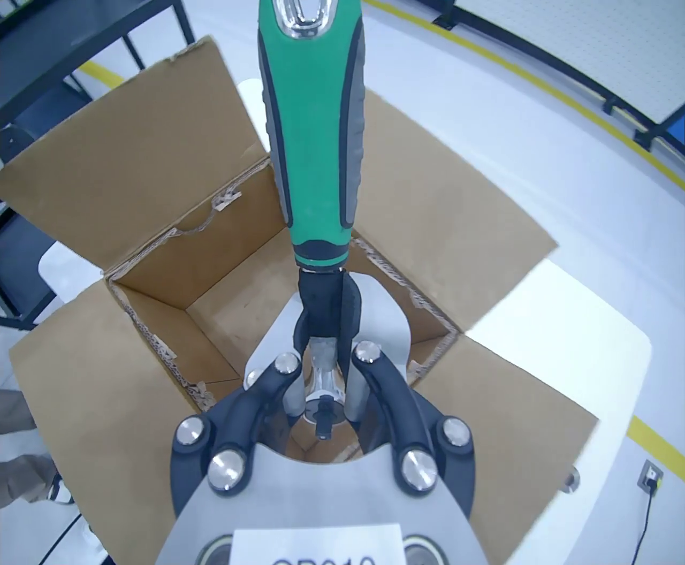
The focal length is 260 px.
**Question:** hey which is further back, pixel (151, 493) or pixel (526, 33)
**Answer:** Pixel (526, 33).

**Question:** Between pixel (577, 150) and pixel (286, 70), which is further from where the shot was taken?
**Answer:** I think pixel (577, 150).

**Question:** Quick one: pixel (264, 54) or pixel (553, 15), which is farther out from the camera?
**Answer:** Pixel (553, 15), it's more distant.

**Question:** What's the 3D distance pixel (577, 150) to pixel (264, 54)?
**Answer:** Estimated: 206.2cm.

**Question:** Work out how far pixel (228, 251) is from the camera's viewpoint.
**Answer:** Roughly 38.0cm.

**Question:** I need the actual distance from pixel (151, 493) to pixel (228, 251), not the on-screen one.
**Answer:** 27.9cm or so.

